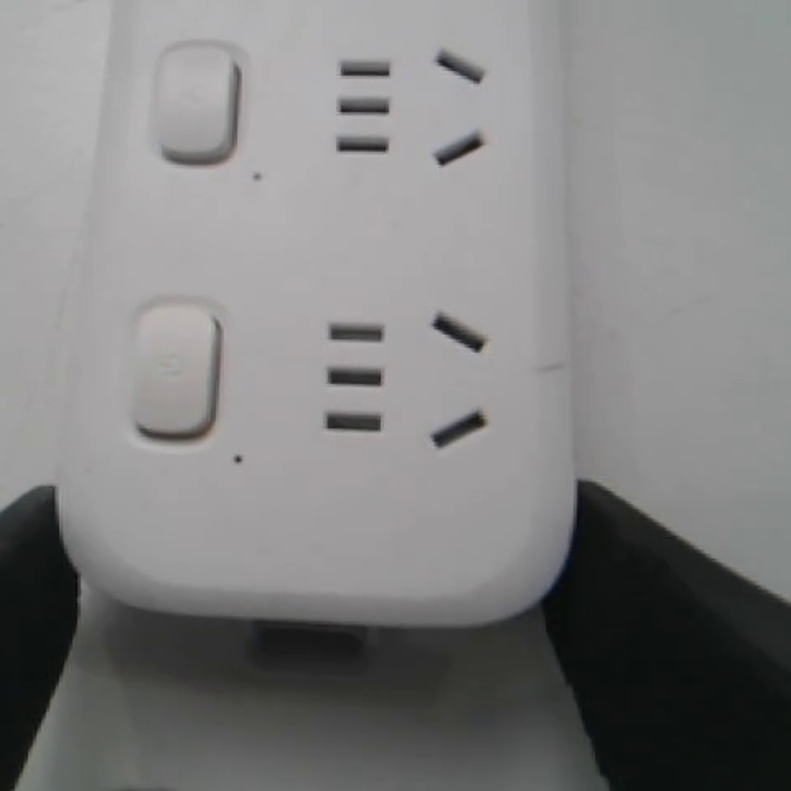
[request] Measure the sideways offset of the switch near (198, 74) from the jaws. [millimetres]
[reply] 16 millimetres to the left
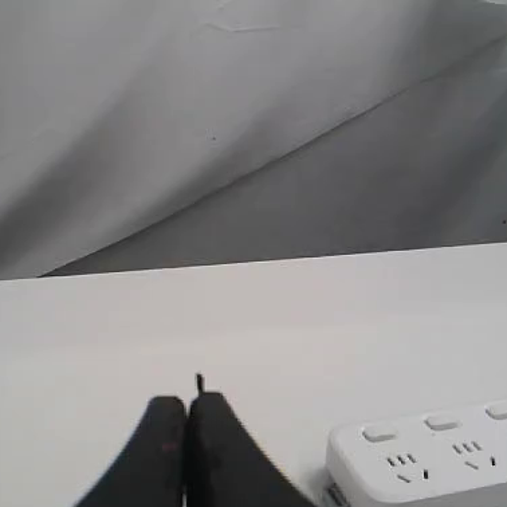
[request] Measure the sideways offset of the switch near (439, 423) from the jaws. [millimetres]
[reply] 152 millimetres to the right
